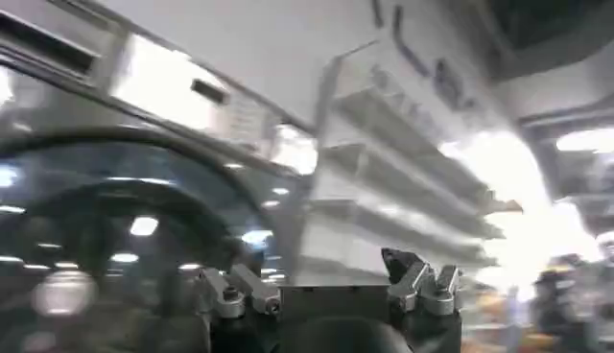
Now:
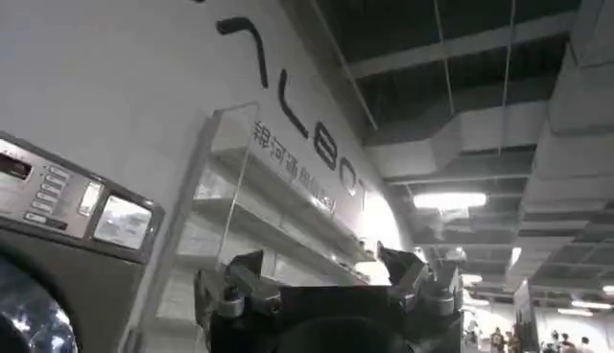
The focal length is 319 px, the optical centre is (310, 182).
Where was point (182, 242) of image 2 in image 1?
[320, 188]
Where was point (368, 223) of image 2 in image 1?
[501, 172]
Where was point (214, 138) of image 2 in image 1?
[336, 85]
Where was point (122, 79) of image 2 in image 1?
[252, 38]
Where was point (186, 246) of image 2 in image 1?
[324, 191]
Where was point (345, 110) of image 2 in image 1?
[470, 42]
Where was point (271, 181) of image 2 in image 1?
[397, 126]
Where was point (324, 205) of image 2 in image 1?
[452, 152]
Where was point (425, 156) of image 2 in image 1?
[577, 85]
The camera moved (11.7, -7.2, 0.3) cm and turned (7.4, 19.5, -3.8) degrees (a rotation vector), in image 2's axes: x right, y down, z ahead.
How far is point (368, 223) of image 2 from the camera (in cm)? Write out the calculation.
In image 1: (501, 172)
Lens distortion: small
Without the rotation = (501, 172) rotated by (-7.4, -19.5, 3.8) degrees = (374, 220)
Shift in x = 374 - 368 = 6 px, too small to triangulate
Depth ≈ 505.3 cm
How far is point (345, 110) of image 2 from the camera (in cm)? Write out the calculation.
In image 1: (470, 42)
Lens distortion: small
Without the rotation = (470, 42) rotated by (-7.4, -19.5, 3.8) degrees = (352, 106)
Shift in x = 352 - 345 = 7 px, too small to triangulate
Depth ≈ 441.5 cm
